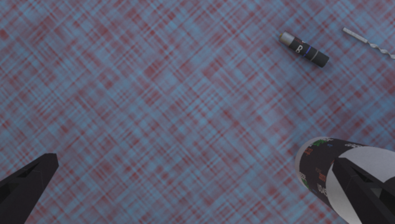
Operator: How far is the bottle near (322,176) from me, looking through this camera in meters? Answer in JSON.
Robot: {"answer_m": 0.196}
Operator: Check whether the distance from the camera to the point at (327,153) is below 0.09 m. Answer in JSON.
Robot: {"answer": false}
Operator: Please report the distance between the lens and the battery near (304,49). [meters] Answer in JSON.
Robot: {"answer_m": 0.255}
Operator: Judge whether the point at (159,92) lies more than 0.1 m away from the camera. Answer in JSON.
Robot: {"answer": true}
